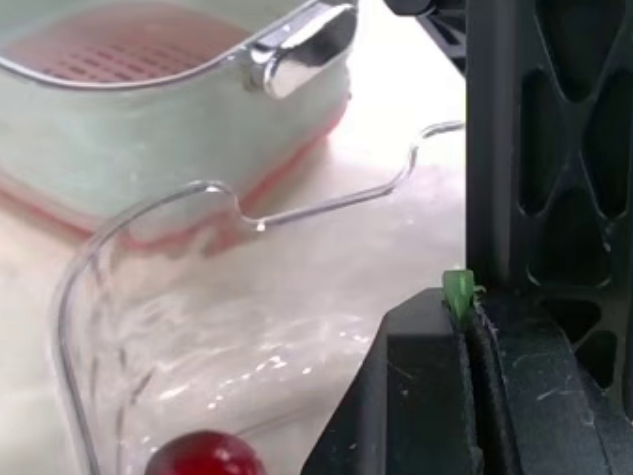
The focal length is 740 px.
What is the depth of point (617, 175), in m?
0.097
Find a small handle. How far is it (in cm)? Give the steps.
Location: (292, 53)
Opposite edges: (289, 22), (319, 70)
Size in the image = sqrt((319 - 289)**2 + (70 - 22)**2) = 57 px
Physical size ~ 1.9 cm
Distance from the camera = focal length * physical size / size in the image = 740 * 1.9 / 57 = 24.7 cm
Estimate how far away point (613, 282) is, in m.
0.098
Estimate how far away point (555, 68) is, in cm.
9.6
